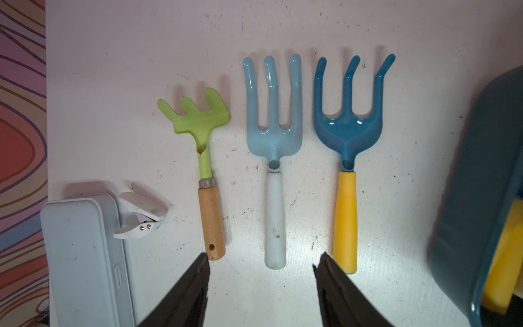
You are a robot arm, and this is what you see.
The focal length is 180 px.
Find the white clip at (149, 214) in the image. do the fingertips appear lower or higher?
lower
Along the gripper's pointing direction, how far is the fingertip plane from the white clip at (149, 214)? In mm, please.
106
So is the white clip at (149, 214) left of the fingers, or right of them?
left
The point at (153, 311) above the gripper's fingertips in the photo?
no
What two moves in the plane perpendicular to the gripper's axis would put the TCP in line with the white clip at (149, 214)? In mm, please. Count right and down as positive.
(-134, 64)
